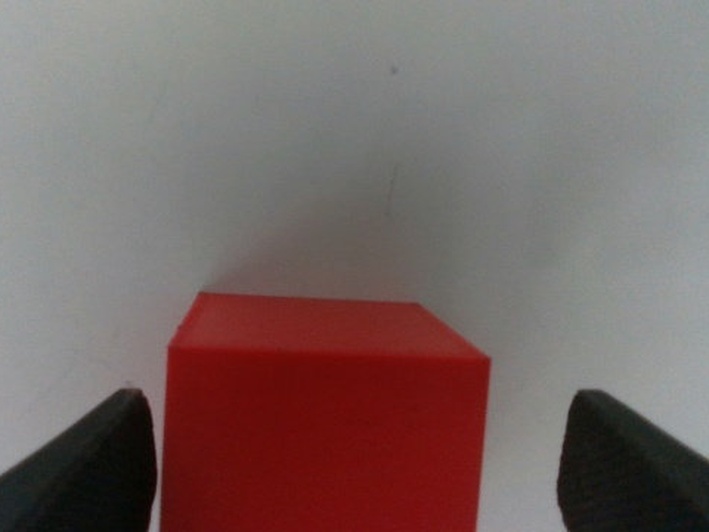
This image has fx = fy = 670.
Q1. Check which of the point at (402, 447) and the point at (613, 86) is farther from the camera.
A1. The point at (613, 86).

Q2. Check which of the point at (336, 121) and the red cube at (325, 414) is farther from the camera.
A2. The point at (336, 121).

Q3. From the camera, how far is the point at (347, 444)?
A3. 10.0 cm.

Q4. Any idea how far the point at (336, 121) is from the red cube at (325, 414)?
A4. 7.2 cm.

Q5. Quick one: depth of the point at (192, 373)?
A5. 9.6 cm.

